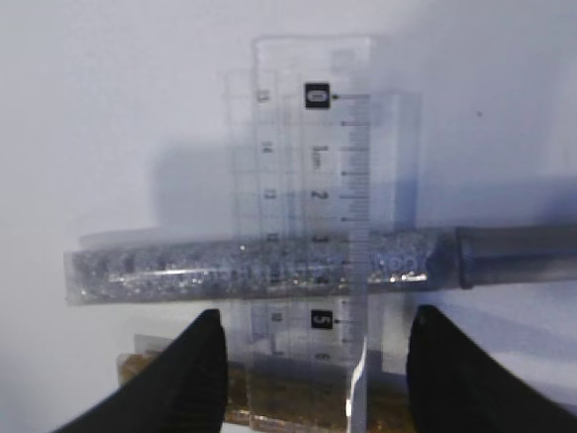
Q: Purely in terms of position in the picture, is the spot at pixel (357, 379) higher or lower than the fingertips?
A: lower
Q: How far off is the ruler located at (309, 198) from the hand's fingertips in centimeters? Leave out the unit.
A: 3
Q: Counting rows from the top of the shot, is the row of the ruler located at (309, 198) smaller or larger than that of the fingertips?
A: smaller
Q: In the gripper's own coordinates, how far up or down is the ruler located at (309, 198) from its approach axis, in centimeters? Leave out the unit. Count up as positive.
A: 3
